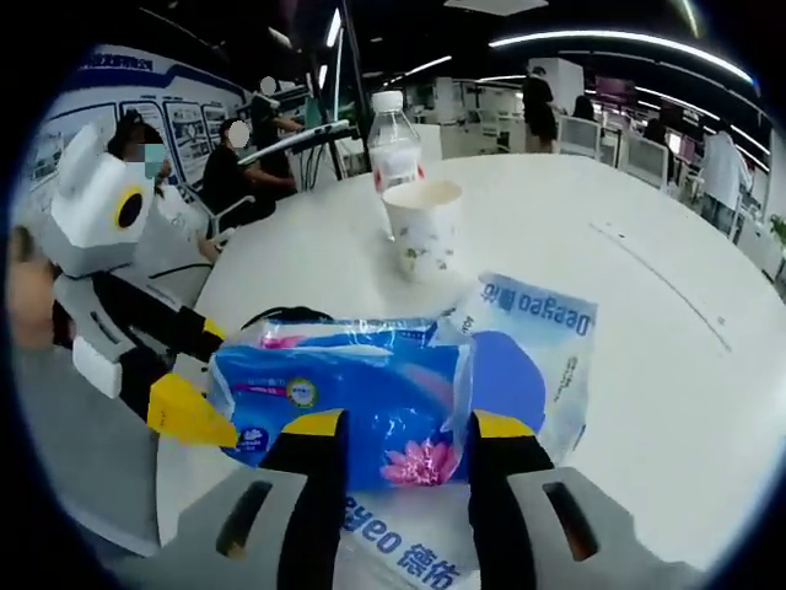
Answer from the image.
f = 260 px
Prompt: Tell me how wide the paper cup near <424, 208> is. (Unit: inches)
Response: 2.2 in or so.

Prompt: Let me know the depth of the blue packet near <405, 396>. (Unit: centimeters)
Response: It's 11.8 cm away.

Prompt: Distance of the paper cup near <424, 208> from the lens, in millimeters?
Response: 185 mm, roughly.

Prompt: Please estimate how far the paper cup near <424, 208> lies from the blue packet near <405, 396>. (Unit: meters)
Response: About 0.133 m.

